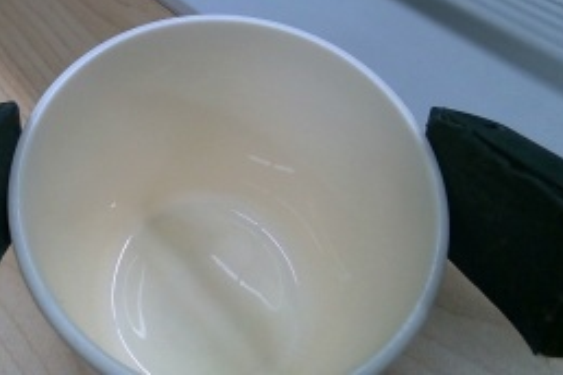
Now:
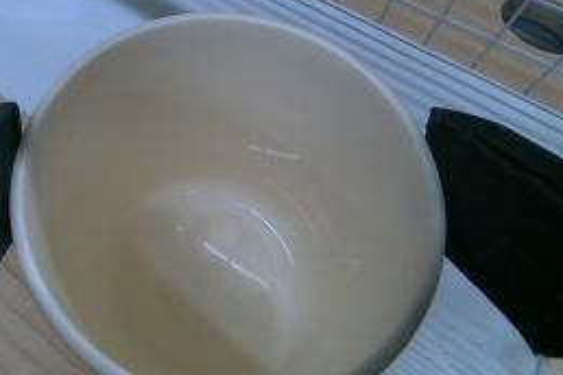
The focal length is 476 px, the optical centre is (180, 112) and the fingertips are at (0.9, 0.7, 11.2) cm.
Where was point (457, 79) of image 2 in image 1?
out of view
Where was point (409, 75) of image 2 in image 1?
[541, 12]
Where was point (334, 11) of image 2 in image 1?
out of view
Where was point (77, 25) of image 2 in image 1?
out of view
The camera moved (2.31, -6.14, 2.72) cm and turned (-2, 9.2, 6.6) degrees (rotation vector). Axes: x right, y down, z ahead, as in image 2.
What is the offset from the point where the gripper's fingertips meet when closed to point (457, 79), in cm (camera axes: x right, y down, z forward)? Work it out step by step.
Same point in image 1: out of view, so can't triangulate
Estimated depth ≈ 22.4 cm
Right of the camera = (x − centre x) × depth / focal length = (457 − 180) × 22.4 / 476 = 13.0 cm
Down from the camera = (y − centre y) × depth / focal length = (79 − 112) × 22.4 / 476 = -1.6 cm
From the fingertips = (right, down, depth) − fingertips = (13.0, -1.6, 22.4) − (0.9, 0.7, 11.2) = (12.1, -2.3, 11.2) cm
Between the fingers? no
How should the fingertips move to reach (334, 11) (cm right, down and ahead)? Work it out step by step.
Same point in image 1: out of view, so can't triangulate
Estimated depth ≈ 24.7 cm
Right of the camera = (x − centre x) × depth / focal length = (334 − 180) × 24.7 / 476 = 8.0 cm
Down from the camera = (y − centre y) × depth / focal length = (11 − 112) × 24.7 / 476 = -5.2 cm
From the fingertips = (right, down, depth) − fingertips = (8.0, -5.2, 24.7) − (0.9, 0.7, 11.2) = (7.1, -5.9, 13.5) cm
Between the fingers? no
